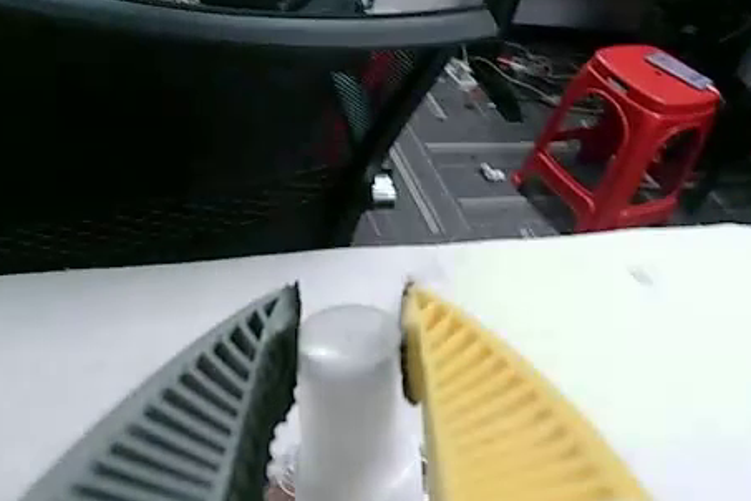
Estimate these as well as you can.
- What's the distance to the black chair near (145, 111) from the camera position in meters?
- 0.67 m
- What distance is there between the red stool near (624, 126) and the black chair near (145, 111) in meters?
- 1.40 m
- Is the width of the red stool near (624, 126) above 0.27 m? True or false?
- true
